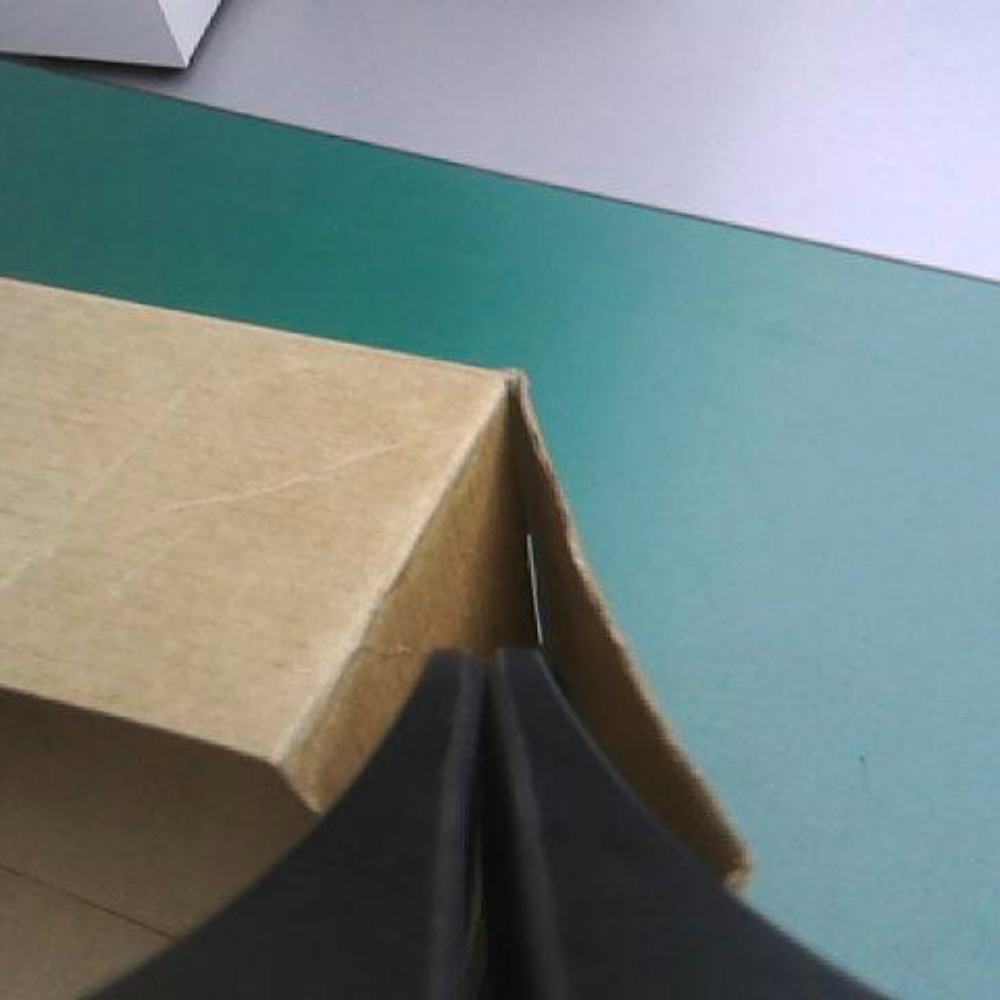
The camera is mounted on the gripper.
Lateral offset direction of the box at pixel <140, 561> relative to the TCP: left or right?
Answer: Left
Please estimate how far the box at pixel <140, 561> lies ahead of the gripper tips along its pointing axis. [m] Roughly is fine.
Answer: 0.04 meters
